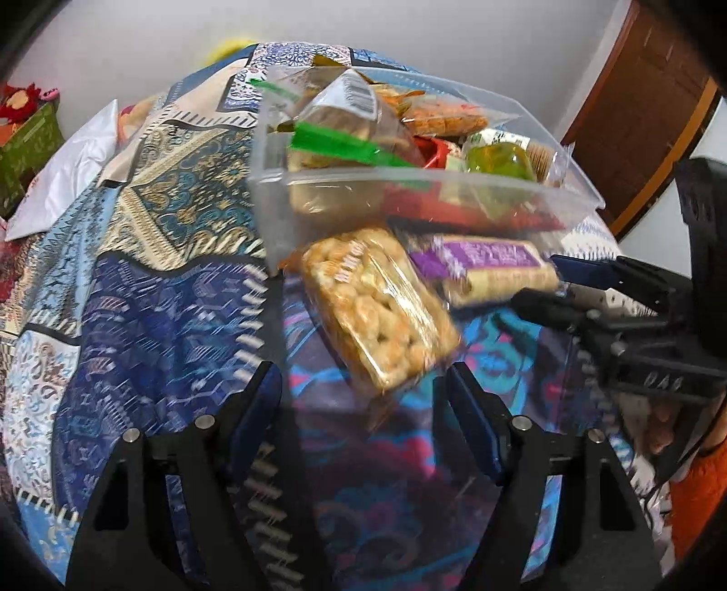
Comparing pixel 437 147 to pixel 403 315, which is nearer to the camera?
pixel 403 315

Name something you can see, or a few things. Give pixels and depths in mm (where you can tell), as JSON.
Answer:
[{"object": "wooden door", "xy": [645, 100]}, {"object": "green-zip bag", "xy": [345, 146], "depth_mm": 103}, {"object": "white cushion", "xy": [67, 167]}, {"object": "clear plastic bin", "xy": [455, 177]}, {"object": "golden puffed-snack packet", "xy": [377, 308], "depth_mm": 111}, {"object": "purple-labelled wafer roll packet", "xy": [490, 262], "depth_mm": 142}]

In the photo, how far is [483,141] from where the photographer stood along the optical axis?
18.6 centimetres

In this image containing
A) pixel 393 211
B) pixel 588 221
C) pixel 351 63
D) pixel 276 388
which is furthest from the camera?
pixel 351 63

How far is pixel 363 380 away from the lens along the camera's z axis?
0.107 metres

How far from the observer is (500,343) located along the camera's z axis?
144mm

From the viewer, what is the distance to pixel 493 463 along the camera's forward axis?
6.2 cm

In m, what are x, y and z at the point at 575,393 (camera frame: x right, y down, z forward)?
(0.132, 0.062, 0.130)

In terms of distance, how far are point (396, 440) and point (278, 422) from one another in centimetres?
5.2

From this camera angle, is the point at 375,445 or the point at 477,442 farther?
the point at 375,445

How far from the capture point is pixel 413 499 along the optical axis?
93 mm

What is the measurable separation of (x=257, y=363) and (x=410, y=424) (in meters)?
0.075

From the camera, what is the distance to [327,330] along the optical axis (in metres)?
0.119

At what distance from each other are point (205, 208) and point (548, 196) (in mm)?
236

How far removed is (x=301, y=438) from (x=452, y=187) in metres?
0.134

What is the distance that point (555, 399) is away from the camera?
4.98 inches

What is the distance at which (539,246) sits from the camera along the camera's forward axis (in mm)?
207

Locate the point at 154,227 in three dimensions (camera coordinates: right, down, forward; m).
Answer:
(-0.161, -0.051, 0.166)
